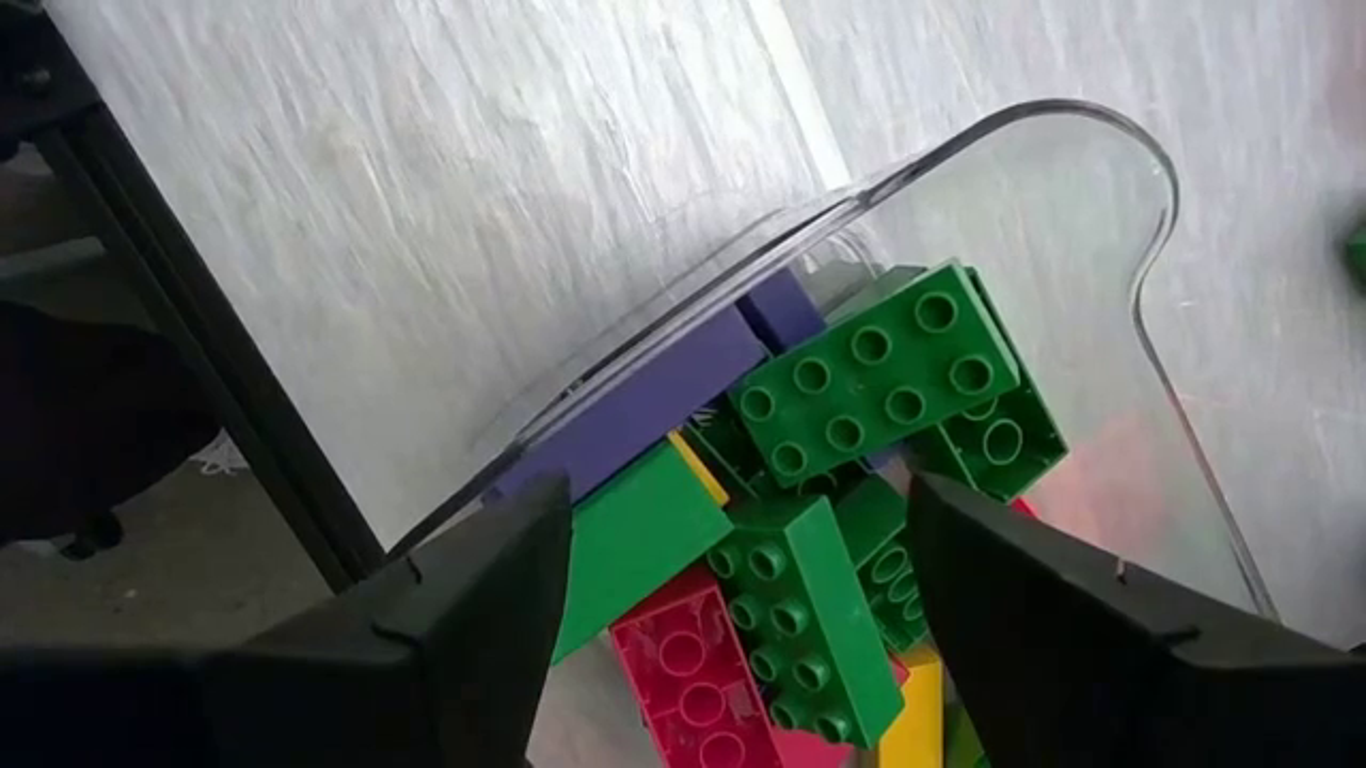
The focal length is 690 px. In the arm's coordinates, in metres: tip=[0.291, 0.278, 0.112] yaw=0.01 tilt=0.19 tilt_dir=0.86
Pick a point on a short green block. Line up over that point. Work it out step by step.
Short green block: pixel (652, 521)
Spot straight below the gripper: (687, 394)
Gap right in the image ~ -0.010 m
Gap up in the image ~ -0.031 m
Image right, in the arm's axes = (cos(yaw), sin(yaw)) = (cos(0.01), sin(0.01)) = (1.000, 0.010)
Image up, in the arm's axes = (-sin(yaw), cos(yaw)) = (-0.010, 1.000)
Move = gap right * image right + gap up * image up = -0.010 * (1.000, 0.010) + (-0.031) * (-0.010, 1.000) = (-0.010, -0.031) m
Goal = tip + move = (0.291, 0.278) + (-0.010, -0.031) = (0.281, 0.247) m
Distance to move = sqrt((-0.010)**2 + (-0.031)**2) = 0.033 m
Lined up before the move (within 0.02 m)? 0.033 >= 0.02, so no
